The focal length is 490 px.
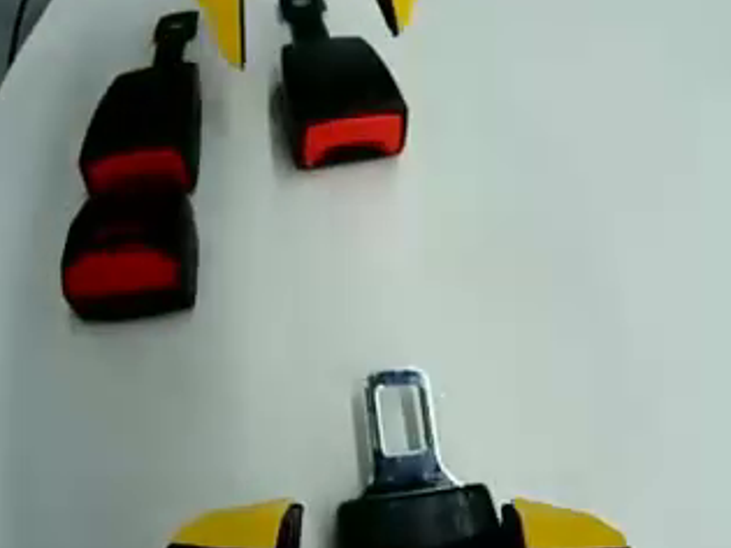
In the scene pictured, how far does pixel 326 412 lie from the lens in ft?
0.562

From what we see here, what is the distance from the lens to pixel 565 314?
0.643 ft

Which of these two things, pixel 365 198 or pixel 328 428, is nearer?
pixel 328 428

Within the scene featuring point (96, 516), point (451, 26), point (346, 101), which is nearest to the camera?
point (96, 516)

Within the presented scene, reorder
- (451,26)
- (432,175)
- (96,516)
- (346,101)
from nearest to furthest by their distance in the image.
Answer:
(96,516), (346,101), (432,175), (451,26)

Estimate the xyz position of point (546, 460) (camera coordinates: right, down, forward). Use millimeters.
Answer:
(67, 70, 166)

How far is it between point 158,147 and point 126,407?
10.3cm

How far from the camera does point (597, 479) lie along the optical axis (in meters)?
0.163

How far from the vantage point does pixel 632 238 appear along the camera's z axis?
21.8cm

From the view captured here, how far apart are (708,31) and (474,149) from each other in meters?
0.351

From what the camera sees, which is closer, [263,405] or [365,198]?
[263,405]

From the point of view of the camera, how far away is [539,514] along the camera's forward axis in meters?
0.092

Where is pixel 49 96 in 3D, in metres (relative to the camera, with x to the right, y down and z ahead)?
(-0.194, -0.107, 0.242)

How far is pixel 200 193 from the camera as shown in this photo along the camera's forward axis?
0.212 m

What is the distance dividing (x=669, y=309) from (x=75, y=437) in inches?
10.29

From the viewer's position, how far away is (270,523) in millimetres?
92

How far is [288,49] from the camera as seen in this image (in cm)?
22.8

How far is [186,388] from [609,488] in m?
0.166

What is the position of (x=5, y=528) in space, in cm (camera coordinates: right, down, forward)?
(-14.1, 10.0, 13.5)

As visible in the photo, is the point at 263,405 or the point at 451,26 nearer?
the point at 263,405

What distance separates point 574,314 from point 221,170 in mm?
171

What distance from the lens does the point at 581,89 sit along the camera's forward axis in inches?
10.67

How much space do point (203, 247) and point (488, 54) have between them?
0.678 ft
